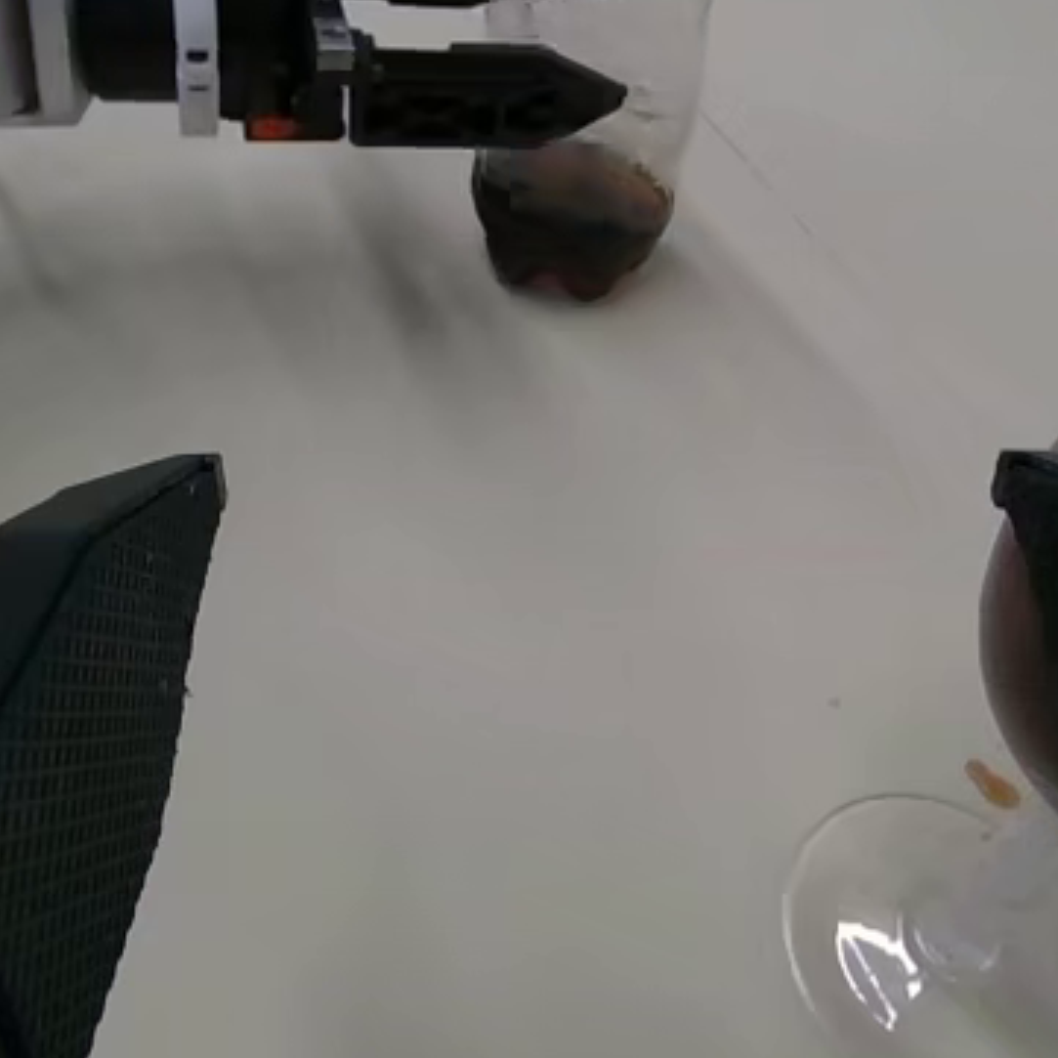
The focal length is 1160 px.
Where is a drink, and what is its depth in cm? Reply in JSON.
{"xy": [572, 215], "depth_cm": 36.8}
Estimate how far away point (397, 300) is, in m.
0.390
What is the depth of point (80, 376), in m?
0.353
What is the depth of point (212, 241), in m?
0.402
